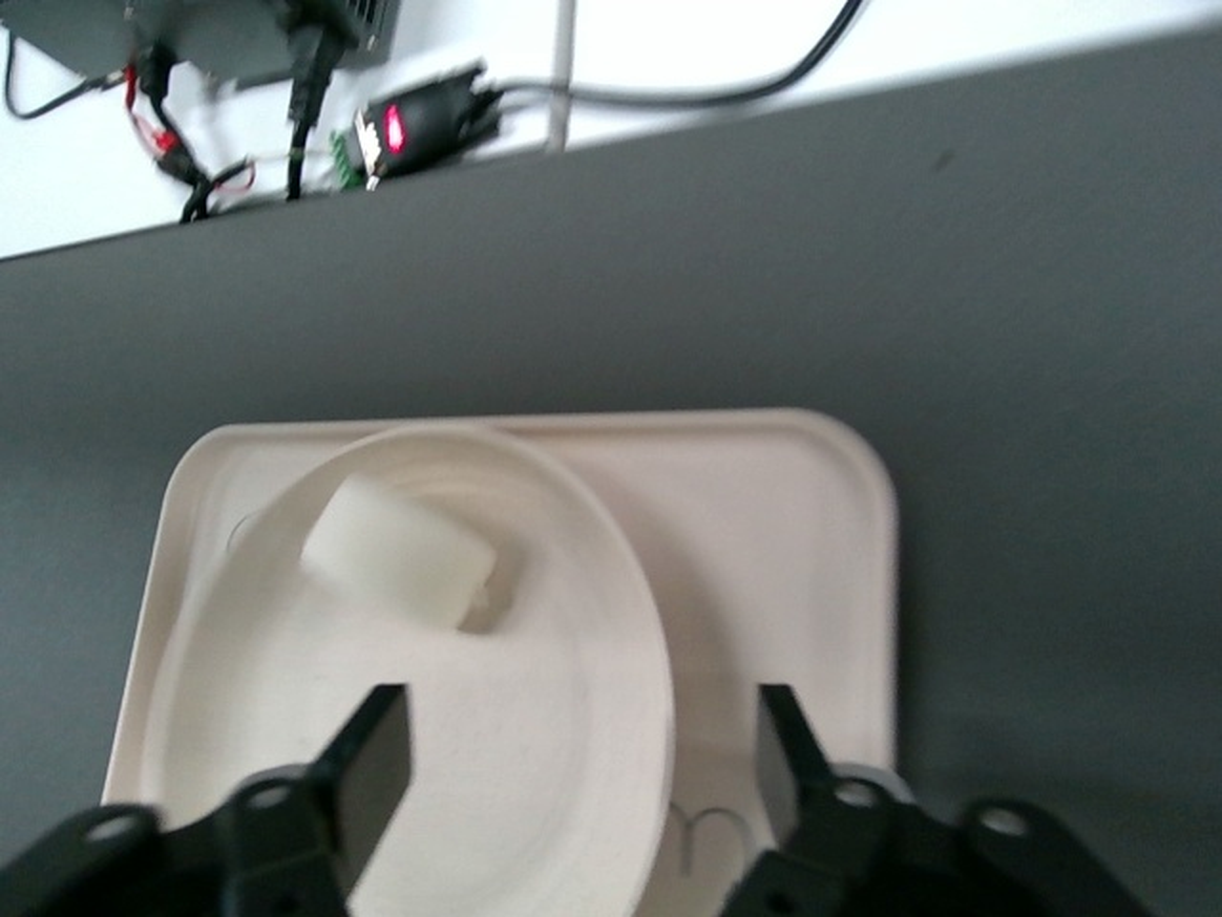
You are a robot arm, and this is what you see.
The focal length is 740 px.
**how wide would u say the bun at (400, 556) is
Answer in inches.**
1.5

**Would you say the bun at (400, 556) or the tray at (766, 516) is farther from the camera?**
bun

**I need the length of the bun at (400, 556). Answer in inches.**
2.8

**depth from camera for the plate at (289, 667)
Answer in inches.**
11.8

